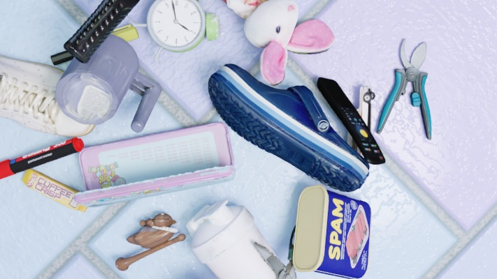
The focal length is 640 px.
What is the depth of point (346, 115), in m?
0.87
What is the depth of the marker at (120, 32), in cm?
89.1
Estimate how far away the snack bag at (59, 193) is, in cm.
89.6
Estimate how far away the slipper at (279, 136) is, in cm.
88.0
